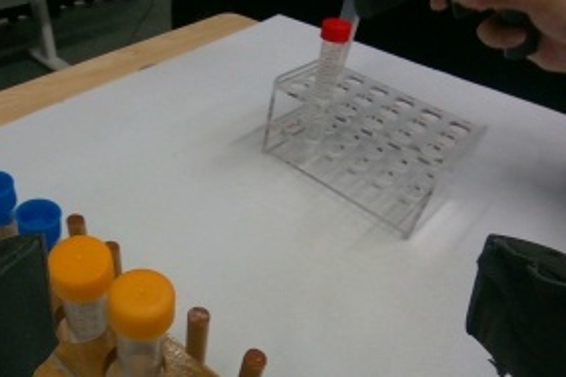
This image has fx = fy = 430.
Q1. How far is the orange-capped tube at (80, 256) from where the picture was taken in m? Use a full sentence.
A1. The orange-capped tube at (80, 256) lies at roughly 0.144 m from the camera.

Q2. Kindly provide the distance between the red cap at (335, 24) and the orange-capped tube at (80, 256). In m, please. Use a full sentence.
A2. The distance of the red cap at (335, 24) from the orange-capped tube at (80, 256) is about 0.261 m.

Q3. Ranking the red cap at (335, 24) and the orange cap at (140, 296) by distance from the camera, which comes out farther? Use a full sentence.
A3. For the red cap at (335, 24) versus the orange cap at (140, 296), the deeper object is the red cap.

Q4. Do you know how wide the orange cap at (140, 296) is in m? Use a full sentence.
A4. A gripper closing on the orange cap at (140, 296) needs an opening of about 0.020 m.

